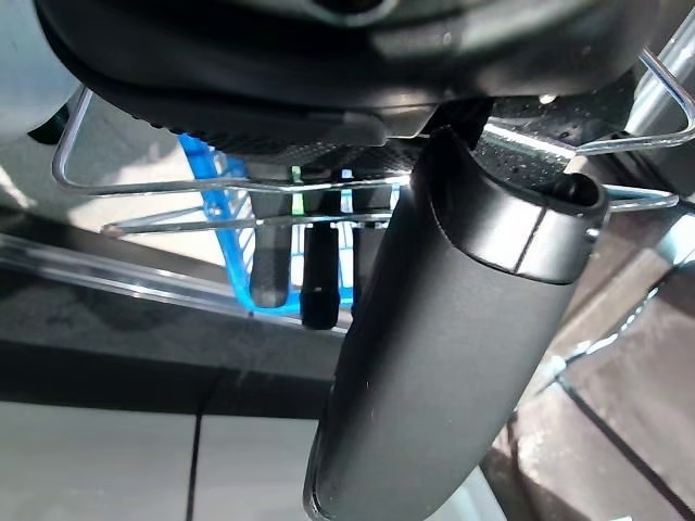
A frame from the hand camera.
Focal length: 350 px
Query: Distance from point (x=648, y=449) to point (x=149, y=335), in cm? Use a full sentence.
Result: The vector from point (x=149, y=335) to point (x=648, y=449) has a length of 100.8 cm.
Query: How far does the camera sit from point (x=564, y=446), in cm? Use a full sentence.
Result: In this image, the depth of point (x=564, y=446) is roughly 89.8 cm.
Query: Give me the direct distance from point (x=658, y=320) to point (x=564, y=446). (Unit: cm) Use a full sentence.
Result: The segment joining point (x=658, y=320) and point (x=564, y=446) has a length of 39.0 cm.
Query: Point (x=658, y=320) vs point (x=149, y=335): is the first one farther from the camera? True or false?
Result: true
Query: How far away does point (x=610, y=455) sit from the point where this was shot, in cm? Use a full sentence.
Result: As far as I can tell, point (x=610, y=455) is 81.9 cm from the camera.
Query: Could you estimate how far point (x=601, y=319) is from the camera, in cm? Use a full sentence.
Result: The estimated depth of point (x=601, y=319) from the camera is 77.2 cm.
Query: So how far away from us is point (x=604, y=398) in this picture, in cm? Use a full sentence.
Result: Along the camera's viewing axis, point (x=604, y=398) is 83.0 cm out.
